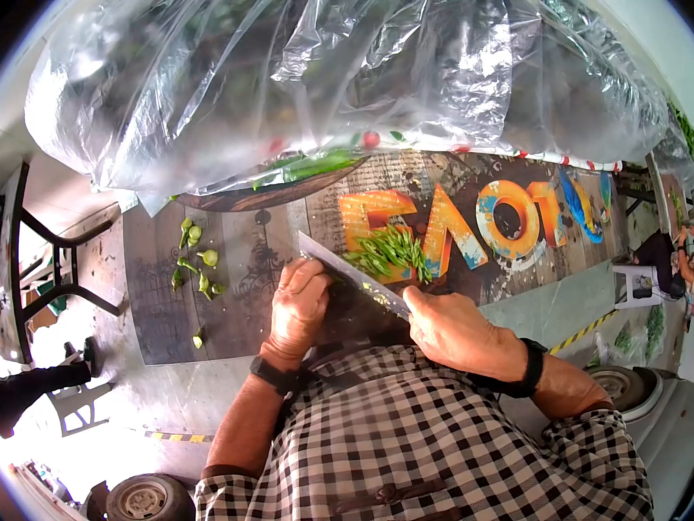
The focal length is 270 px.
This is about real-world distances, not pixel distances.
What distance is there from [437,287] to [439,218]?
107 millimetres

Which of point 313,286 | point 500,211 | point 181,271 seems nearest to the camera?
point 313,286

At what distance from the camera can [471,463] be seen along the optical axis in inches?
5.75

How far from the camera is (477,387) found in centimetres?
25.6

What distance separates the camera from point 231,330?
14.04 inches

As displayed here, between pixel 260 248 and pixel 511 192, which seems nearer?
pixel 260 248

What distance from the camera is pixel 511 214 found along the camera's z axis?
40.9cm

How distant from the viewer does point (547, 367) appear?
20.5 centimetres

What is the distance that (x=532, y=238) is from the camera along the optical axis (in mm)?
410

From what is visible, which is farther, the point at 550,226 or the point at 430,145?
the point at 550,226

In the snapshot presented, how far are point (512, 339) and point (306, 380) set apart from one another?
0.290m

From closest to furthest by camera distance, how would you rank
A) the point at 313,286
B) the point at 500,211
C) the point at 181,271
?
the point at 313,286 → the point at 181,271 → the point at 500,211

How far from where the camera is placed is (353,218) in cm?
38.2

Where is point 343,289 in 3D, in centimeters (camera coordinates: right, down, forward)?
(-0.5, 4.1, 37.3)

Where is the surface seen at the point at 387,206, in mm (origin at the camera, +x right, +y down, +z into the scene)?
(60, -81, 387)

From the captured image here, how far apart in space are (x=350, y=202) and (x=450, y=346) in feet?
0.792

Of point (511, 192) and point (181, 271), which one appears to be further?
point (511, 192)

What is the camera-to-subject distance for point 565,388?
0.191 meters

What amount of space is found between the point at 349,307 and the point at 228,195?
0.814ft

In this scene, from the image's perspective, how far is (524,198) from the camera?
0.413m

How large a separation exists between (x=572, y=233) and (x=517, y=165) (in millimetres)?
204

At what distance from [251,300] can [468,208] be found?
36.6 centimetres

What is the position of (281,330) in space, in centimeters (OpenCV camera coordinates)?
(-8.2, 8.5, 31.4)
